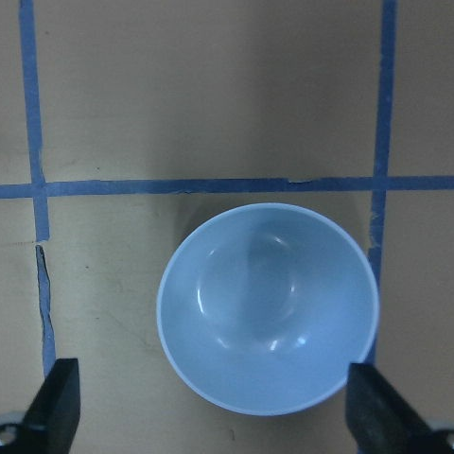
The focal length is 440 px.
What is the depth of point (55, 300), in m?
0.331
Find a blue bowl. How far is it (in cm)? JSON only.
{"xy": [269, 300], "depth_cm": 31.7}
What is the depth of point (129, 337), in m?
0.335
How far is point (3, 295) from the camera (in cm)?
33.1
